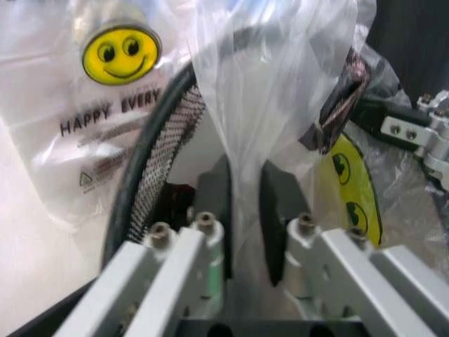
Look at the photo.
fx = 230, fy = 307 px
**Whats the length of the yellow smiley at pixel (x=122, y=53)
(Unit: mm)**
around 106 mm

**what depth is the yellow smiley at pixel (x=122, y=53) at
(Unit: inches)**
around 13.4 in

